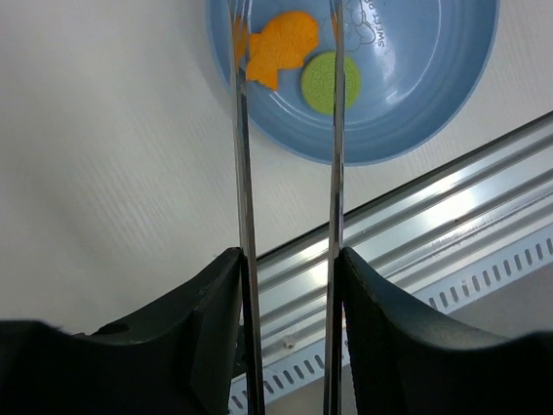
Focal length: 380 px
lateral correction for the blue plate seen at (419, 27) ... right
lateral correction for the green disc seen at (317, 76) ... right
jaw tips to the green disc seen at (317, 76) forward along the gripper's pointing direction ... 16.6 centimetres
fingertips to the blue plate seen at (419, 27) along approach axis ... 19.9 centimetres
